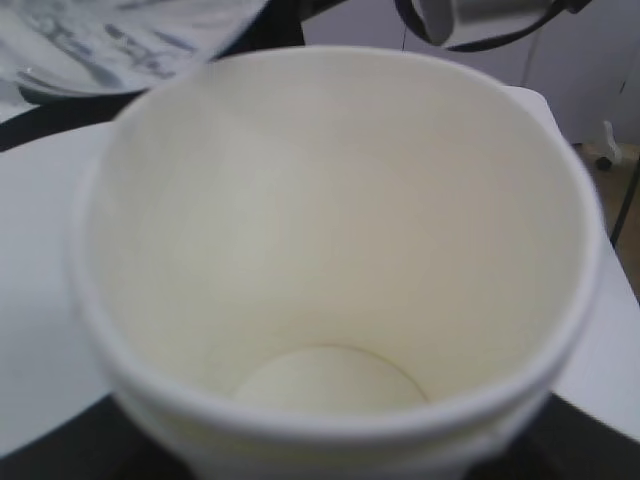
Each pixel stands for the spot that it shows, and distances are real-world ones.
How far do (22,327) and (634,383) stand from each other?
12.47 inches

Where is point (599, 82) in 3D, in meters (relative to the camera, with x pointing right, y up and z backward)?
(0.768, 0.388, -1.365)

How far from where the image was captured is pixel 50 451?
63mm

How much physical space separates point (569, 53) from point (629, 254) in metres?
0.543

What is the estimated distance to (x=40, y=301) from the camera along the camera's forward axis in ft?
0.927

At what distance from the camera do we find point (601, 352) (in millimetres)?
259

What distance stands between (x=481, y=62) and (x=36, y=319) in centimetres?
127.4

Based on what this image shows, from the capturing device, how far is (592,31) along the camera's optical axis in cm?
126.7

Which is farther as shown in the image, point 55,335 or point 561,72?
point 561,72

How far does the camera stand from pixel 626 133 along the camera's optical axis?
1.479 m

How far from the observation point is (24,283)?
0.964 feet

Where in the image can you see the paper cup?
(339, 251)

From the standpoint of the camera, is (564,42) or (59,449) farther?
(564,42)

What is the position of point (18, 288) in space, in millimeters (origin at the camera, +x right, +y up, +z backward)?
(-177, -38, -291)

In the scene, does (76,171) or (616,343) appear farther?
(76,171)

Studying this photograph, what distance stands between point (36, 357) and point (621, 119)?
1616mm

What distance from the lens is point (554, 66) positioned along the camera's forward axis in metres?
1.323

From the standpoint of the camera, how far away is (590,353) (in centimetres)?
25.9
